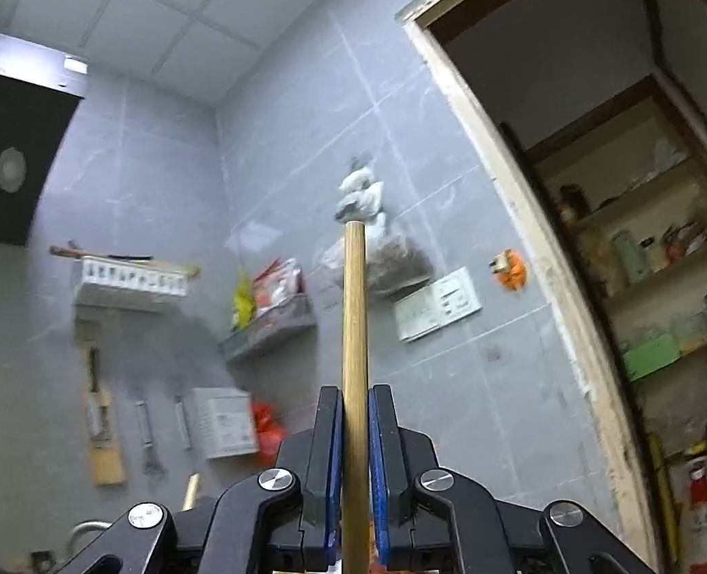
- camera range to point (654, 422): 5 feet.
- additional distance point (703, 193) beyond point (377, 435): 4 feet.
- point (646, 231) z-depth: 5 feet.
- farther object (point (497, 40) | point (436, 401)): Point (497, 40).
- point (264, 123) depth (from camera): 4 feet.
